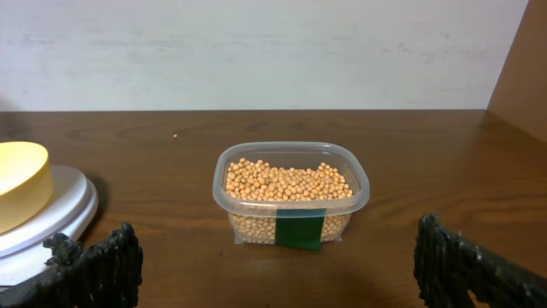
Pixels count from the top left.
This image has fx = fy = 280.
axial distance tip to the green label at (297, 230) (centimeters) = 14.8
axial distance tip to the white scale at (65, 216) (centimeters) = 15.9
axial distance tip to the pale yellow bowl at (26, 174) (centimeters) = 16.4
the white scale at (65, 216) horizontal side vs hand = left
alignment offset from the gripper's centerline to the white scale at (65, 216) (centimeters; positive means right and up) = -21.5, -10.8
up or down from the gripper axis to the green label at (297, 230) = down
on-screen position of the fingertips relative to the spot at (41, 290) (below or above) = above
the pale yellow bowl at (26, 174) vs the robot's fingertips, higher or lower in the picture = higher
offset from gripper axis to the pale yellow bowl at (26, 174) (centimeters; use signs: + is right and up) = -24.3, -6.2
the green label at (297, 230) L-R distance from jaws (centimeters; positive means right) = 2.5
